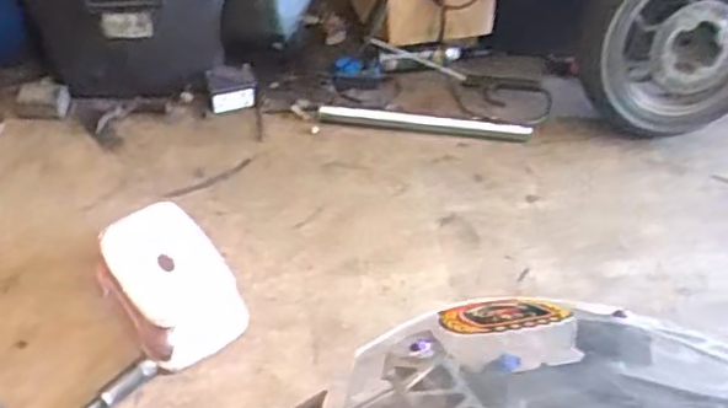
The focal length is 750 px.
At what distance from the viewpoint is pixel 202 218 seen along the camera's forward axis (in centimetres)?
168.1

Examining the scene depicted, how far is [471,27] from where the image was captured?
6.149 feet

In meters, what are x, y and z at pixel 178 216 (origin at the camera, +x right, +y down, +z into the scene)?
(-0.378, 0.026, 1.528)

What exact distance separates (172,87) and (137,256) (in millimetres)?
583

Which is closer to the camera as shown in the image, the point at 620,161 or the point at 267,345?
the point at 267,345

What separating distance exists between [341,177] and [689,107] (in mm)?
896

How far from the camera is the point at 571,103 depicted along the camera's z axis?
186.6 cm

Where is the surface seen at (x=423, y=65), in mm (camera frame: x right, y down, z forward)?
(152, -354, 1910)

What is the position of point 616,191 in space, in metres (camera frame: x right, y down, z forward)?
(0.592, -0.030, 1.749)

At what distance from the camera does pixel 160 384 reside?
142.2 centimetres

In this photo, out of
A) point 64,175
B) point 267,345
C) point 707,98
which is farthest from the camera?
point 707,98

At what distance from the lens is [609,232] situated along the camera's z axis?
1734mm

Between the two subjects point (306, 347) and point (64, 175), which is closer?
point (306, 347)

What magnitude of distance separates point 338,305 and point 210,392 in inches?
12.19

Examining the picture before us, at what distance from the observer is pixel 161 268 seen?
1429 millimetres

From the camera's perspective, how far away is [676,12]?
1701 millimetres

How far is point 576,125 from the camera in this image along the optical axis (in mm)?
1845

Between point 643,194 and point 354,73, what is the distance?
0.76m

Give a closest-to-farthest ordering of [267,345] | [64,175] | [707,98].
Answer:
1. [267,345]
2. [64,175]
3. [707,98]

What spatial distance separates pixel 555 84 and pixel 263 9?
759 millimetres

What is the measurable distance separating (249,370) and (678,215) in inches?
40.88

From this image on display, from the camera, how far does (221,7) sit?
165.3 centimetres

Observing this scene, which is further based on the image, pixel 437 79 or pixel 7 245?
pixel 437 79
